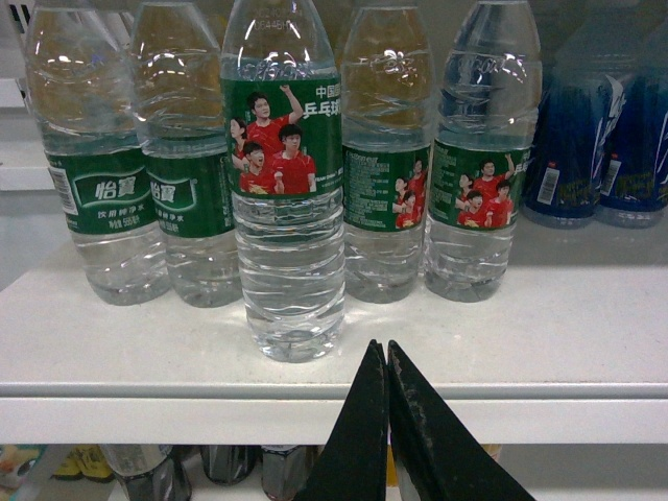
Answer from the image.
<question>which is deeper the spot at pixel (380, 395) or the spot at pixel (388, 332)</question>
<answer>The spot at pixel (388, 332)</answer>
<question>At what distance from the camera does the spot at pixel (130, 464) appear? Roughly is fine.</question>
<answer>0.40 m</answer>
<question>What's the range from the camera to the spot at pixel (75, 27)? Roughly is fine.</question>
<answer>0.24 m</answer>
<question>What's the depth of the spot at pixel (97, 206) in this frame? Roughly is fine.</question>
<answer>0.27 m</answer>
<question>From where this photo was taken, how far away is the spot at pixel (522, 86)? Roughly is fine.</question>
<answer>0.25 m</answer>
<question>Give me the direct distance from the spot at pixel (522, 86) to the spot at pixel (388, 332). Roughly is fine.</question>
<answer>0.18 m</answer>
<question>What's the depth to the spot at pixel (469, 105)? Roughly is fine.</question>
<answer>0.25 m</answer>
